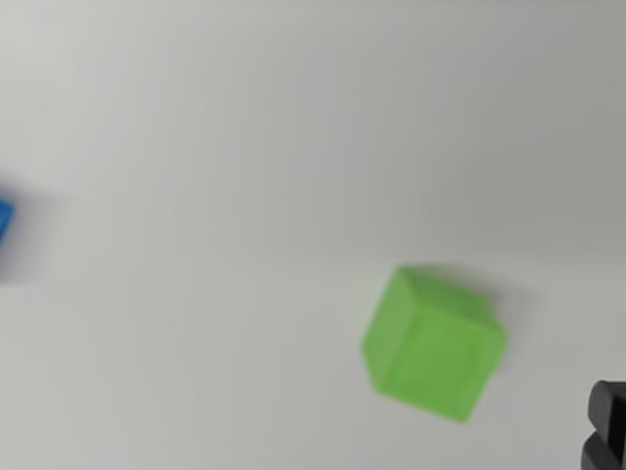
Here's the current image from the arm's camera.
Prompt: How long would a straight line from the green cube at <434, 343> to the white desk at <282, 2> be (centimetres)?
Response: 19.5 cm.

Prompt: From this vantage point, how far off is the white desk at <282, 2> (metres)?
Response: 0.423 m.

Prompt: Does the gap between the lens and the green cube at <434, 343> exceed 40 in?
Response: No.

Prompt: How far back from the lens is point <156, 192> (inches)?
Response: 17.8 in.

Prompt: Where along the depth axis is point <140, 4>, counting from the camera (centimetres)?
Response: 41.7 cm.

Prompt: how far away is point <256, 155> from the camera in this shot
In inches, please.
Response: 17.7 in.

